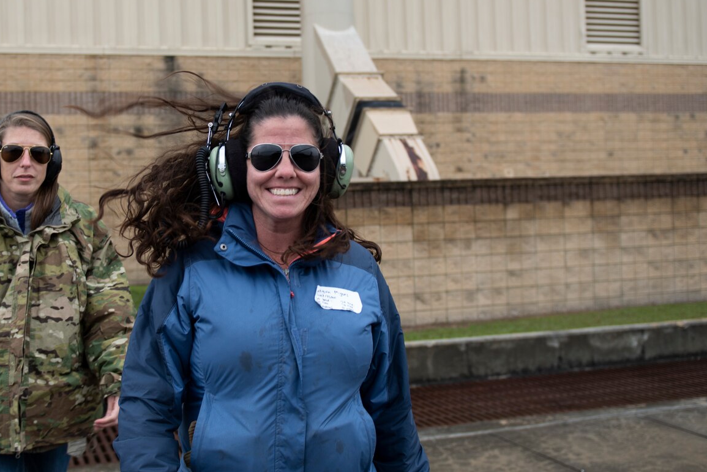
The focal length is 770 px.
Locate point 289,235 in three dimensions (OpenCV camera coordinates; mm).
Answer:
(-178, -2, 2106)

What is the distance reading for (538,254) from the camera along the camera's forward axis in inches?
367

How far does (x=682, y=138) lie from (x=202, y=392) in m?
16.1

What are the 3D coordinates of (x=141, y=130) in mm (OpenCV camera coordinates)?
(-3362, -1667, 11760)

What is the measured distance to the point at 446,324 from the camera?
8.83m

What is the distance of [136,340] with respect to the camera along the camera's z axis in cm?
197

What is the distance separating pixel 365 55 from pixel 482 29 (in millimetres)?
3842

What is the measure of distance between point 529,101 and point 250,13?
561 cm

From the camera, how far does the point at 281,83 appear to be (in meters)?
2.04

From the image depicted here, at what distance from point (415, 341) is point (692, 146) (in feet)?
37.5

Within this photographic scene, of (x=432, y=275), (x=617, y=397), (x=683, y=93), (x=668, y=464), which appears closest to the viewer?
(x=668, y=464)

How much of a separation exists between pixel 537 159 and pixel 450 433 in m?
10.1

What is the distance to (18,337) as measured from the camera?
263cm

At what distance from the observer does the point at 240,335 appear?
1865 mm

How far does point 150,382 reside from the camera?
1.91 metres

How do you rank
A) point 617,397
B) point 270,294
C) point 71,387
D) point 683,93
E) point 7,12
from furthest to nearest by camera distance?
point 683,93
point 7,12
point 617,397
point 71,387
point 270,294

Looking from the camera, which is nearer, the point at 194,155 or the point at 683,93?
the point at 194,155

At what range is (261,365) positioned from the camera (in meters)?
1.86

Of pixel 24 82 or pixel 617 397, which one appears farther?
pixel 24 82

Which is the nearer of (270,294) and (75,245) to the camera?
(270,294)

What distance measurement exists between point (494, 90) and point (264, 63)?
447 cm

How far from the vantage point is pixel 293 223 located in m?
2.09

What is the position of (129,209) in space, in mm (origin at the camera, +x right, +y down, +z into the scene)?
(-681, -79, 2261)
